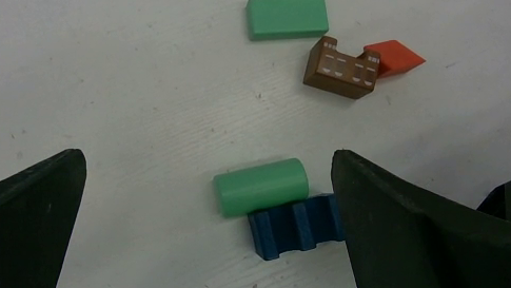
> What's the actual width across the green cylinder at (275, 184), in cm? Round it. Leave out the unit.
3
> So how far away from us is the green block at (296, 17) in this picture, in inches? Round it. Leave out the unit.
12
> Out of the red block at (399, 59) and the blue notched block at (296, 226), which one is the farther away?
red block
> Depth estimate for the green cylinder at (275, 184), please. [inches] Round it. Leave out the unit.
11
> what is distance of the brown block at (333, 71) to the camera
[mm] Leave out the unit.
287
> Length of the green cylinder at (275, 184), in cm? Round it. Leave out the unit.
6
